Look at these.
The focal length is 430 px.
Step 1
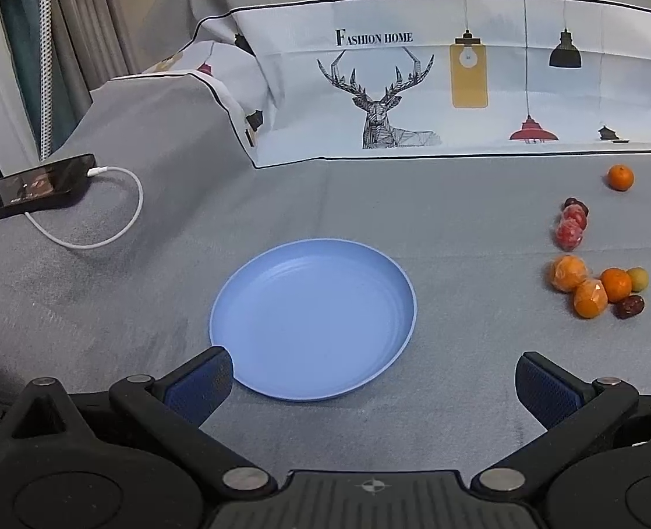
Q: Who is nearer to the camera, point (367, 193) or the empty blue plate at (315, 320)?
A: The empty blue plate at (315, 320)
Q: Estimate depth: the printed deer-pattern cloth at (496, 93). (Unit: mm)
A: Approximately 652 mm
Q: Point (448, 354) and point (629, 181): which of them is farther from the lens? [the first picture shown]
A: Point (629, 181)
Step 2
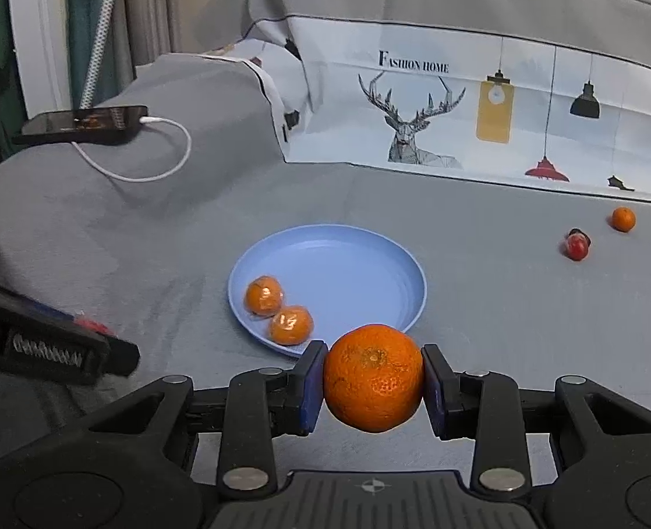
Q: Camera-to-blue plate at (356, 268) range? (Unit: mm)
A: Approximately 486 mm
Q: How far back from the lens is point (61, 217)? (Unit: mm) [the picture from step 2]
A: Approximately 342 mm
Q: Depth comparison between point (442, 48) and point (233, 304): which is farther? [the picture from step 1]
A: Point (442, 48)
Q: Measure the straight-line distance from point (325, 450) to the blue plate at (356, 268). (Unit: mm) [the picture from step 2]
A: Approximately 218 mm
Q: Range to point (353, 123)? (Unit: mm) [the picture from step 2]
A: Approximately 762 mm
